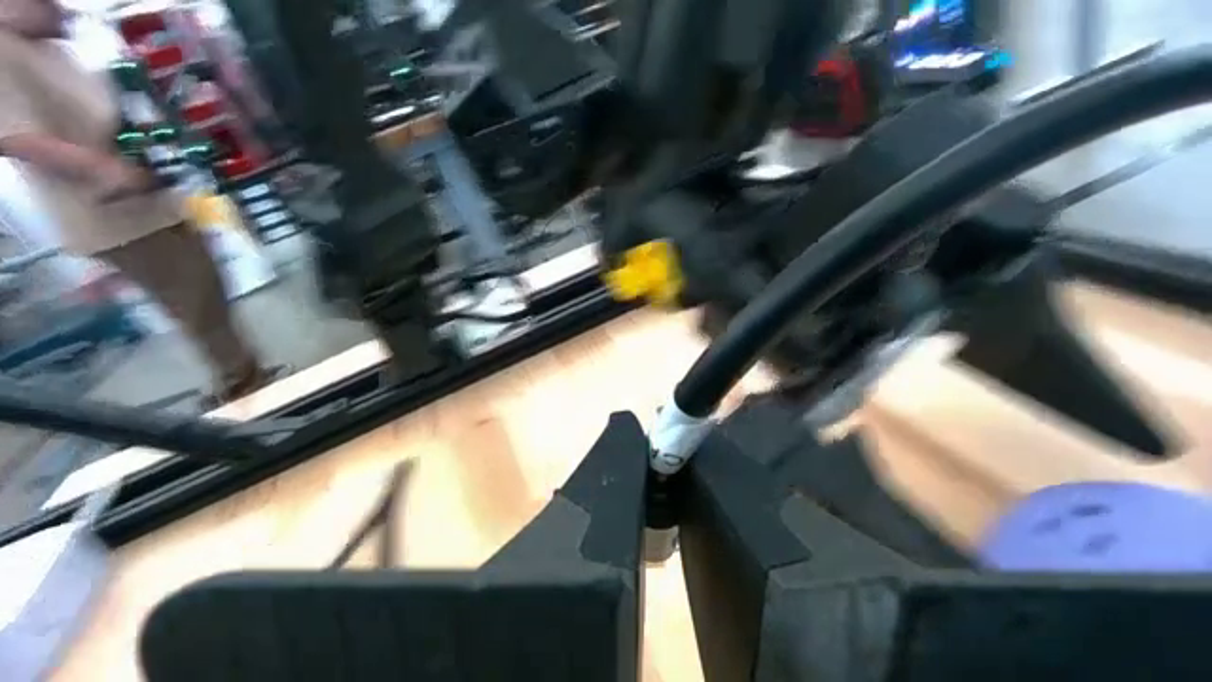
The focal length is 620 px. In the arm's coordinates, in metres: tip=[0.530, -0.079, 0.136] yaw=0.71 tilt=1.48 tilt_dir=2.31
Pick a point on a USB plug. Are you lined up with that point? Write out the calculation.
USB plug: at (667, 440)
Going straight down, the gripper lands: below the picture
Offset right in the picture ≈ 0.004 m
Offset up in the picture ≈ -0.019 m (as if seen from straight overhead; perspective puts the point's pixel above the landing spot)
Picture right, in the arm's axes = (cos(yaw), sin(yaw)) = (cos(0.71), sin(0.71)) = (0.758, 0.652)
Picture up, in the arm's axes = (-sin(yaw), cos(yaw)) = (-0.652, 0.758)
Move = offset right × picture right + offset up × picture up = 0.004 × (0.758, 0.652) + (-0.019) × (-0.652, 0.758) = (0.015, -0.012) m
New position = tip + move = (0.530, -0.079) + (0.015, -0.012) = (0.545, -0.091) m
Length of the move = √(0.015² + (-0.012)²) = 0.019 m
Lined up (within 0.02 m)? 0.019 < 0.02, so yes
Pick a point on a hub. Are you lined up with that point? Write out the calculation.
Hub: at (1097, 527)
Going straight down, the gripper lands: below the picture
Offset right in the picture ≈ 0.112 m
Offset up in the picture ≈ 0.055 m
Picture right, in the arm's axes = (cos(yaw), sin(yaw)) = (cos(0.71), sin(0.71)) = (0.758, 0.652)
Picture up, in the arm's axes = (-sin(yaw), cos(yaw)) = (-0.652, 0.758)
Move = offset right × picture right + offset up × picture up = 0.112 × (0.758, 0.652) + 0.055 × (-0.652, 0.758) = (0.049, 0.115) m
New position = tip + move = (0.530, -0.079) + (0.049, 0.115) = (0.579, 0.036) m
Length of the move = √(0.049² + 0.115²) = 0.125 m
Lined up (within 0.02 m)? 0.125 ≥ 0.02, so no
